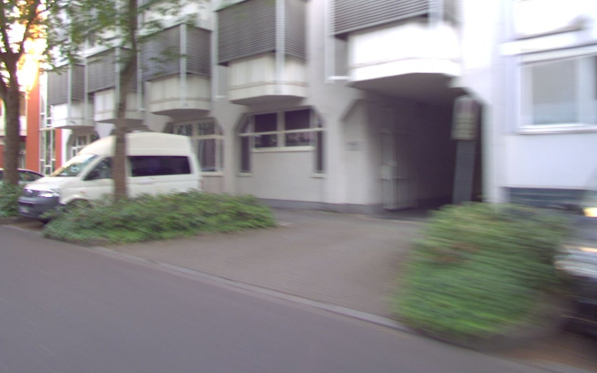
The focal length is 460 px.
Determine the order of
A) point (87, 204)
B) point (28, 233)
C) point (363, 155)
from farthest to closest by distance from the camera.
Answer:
1. point (363, 155)
2. point (28, 233)
3. point (87, 204)

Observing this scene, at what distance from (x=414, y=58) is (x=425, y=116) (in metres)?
5.60

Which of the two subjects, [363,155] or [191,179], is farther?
[191,179]

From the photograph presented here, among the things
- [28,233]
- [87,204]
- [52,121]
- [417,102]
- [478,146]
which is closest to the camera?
[87,204]

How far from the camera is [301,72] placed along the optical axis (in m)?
13.7

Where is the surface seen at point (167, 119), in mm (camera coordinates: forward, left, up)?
(18819, 5382, 2696)

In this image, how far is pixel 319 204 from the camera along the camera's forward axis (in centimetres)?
1398

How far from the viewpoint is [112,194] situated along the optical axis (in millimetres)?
12002

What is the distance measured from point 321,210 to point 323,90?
3.46m

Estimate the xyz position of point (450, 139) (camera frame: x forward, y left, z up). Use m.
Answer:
(17.10, -5.68, 1.71)

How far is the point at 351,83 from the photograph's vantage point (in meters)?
11.7

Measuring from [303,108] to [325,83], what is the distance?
1.31 m

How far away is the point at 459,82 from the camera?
1068 centimetres

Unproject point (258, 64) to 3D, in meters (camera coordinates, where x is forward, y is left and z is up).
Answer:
(13.51, 1.19, 3.53)

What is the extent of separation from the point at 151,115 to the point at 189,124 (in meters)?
2.45

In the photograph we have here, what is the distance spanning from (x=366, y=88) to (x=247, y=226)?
4995 millimetres

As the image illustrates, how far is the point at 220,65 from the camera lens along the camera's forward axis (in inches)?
585

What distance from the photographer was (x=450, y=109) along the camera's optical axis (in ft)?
55.6

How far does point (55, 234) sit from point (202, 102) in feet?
27.0

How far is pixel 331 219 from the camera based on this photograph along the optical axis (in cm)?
1203

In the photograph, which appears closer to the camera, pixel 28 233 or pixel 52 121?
pixel 28 233

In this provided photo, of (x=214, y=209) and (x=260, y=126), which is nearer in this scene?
(x=214, y=209)

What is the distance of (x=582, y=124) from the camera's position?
29.9 ft
